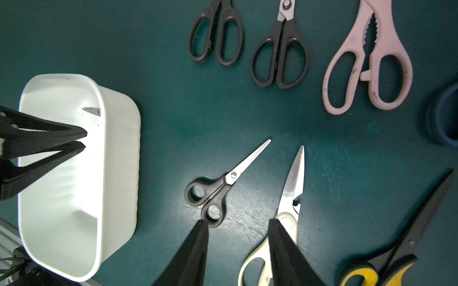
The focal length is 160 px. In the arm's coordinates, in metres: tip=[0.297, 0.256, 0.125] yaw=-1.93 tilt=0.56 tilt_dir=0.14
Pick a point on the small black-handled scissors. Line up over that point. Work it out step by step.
Small black-handled scissors: at (217, 189)
Going straight down, the gripper lands at: (259, 186)
Gap right in the picture ≈ -0.055 m
Gap up in the picture ≈ -0.006 m
Picture right, in the arm's axes = (cos(yaw), sin(yaw)) = (cos(-1.93), sin(-1.93)) = (-0.352, -0.936)
Picture up, in the arm's axes = (-sin(yaw), cos(yaw)) = (0.936, -0.352)
Move = gap right × picture right + gap up × picture up = -0.055 × (-0.352, -0.936) + (-0.006) × (0.936, -0.352) = (0.014, 0.054) m
Goal = tip + move = (0.297, 0.256) + (0.014, 0.054) = (0.311, 0.310) m
Length of the move = √(0.014² + 0.054²) = 0.056 m
Lined up to begin with (within 0.02 m)? 0.056 ≥ 0.02, so no
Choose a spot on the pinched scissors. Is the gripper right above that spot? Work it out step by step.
Pinched scissors: at (388, 46)
Going straight down, the gripper lands at: (259, 186)
Gap right in the picture ≈ 0.129 m
Gap up in the picture ≈ 0.143 m
Picture right, in the arm's axes = (cos(yaw), sin(yaw)) = (cos(-1.93), sin(-1.93)) = (-0.352, -0.936)
Picture up, in the arm's axes = (-sin(yaw), cos(yaw)) = (0.936, -0.352)
Move = gap right × picture right + gap up × picture up = 0.129 × (-0.352, -0.936) + 0.143 × (0.936, -0.352) = (0.088, -0.171) m
Goal = tip + move = (0.297, 0.256) + (0.088, -0.171) = (0.385, 0.085) m
Length of the move = √(0.088² + (-0.171)²) = 0.192 m
Lined up (within 0.02 m)? 0.192 ≥ 0.02, so no
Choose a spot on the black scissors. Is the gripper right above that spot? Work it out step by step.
Black scissors: at (228, 16)
Going straight down, the gripper lands at: (259, 186)
Gap right in the picture ≈ -0.039 m
Gap up in the picture ≈ 0.202 m
Picture right, in the arm's axes = (cos(yaw), sin(yaw)) = (cos(-1.93), sin(-1.93)) = (-0.352, -0.936)
Picture up, in the arm's axes = (-sin(yaw), cos(yaw)) = (0.936, -0.352)
Move = gap right × picture right + gap up × picture up = -0.039 × (-0.352, -0.936) + 0.202 × (0.936, -0.352) = (0.203, -0.035) m
Goal = tip + move = (0.297, 0.256) + (0.203, -0.035) = (0.500, 0.221) m
Length of the move = √(0.203² + (-0.035)²) = 0.206 m
Lined up (within 0.02 m)? 0.206 ≥ 0.02, so no
